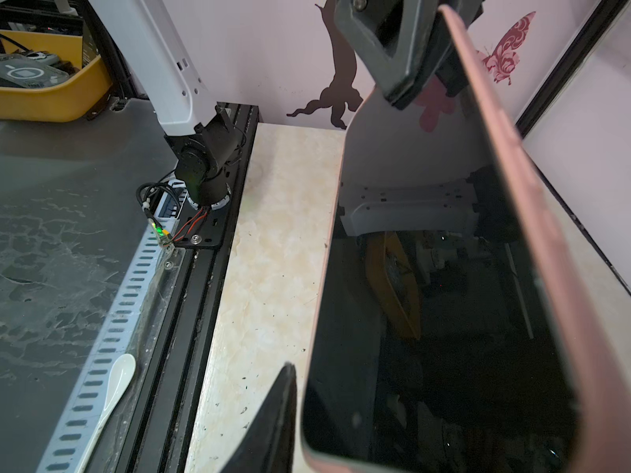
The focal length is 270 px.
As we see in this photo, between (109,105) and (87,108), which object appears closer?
(87,108)

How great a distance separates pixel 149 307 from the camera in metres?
0.37

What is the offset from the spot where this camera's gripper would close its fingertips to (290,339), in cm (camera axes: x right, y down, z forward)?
(-3.9, 8.0, 26.6)

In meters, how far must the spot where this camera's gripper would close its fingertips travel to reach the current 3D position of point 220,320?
0.31

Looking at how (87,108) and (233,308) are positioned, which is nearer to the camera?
(233,308)

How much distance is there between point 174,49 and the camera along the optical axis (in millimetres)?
302

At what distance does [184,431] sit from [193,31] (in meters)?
0.67

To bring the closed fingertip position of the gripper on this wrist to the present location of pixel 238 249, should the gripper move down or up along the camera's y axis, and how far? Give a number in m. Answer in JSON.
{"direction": "up", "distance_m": 0.029}

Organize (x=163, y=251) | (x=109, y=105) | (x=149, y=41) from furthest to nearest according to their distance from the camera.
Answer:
(x=109, y=105), (x=163, y=251), (x=149, y=41)

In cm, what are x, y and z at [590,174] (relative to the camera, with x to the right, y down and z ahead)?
(60.9, -12.8, 54.2)

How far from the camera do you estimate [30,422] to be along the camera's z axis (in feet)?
0.96

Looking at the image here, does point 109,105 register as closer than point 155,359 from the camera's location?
No

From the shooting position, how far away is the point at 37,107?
0.52 m

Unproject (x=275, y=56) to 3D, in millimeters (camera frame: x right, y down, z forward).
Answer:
(-89, -386, 603)

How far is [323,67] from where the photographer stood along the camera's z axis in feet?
2.03

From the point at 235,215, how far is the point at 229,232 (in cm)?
3.7

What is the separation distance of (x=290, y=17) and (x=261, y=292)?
52.8 cm

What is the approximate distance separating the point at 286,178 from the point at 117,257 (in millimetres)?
300

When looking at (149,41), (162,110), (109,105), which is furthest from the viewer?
(109,105)

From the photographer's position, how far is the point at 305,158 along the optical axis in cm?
58.6

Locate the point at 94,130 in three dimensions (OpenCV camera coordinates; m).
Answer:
(-0.452, -0.204, 0.568)

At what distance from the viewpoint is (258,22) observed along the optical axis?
21.86 inches

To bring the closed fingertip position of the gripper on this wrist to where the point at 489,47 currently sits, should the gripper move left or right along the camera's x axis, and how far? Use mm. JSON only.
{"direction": "right", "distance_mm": 398}

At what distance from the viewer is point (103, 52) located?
1.898 feet

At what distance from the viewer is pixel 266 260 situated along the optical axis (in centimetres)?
42.9

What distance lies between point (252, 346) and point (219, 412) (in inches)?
2.84

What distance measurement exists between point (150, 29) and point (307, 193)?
314 mm
